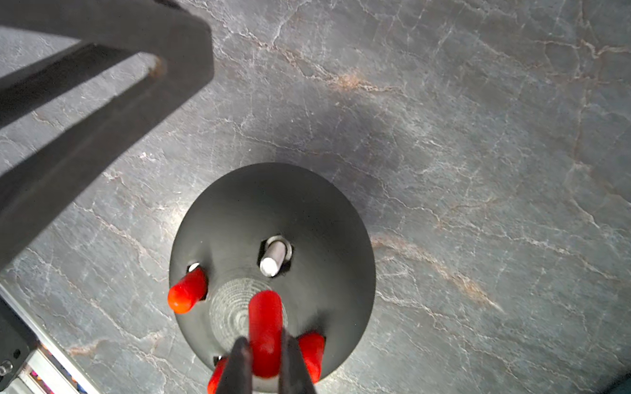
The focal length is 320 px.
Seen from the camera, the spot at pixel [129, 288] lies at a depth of 26.7 centimetres.
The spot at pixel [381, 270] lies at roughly 25.5 centimetres from the camera.
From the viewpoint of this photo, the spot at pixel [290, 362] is 8.7 centimetres away.
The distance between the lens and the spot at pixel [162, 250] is 26.0 centimetres.
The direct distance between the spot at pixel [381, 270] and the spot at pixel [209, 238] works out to 14.9 centimetres.
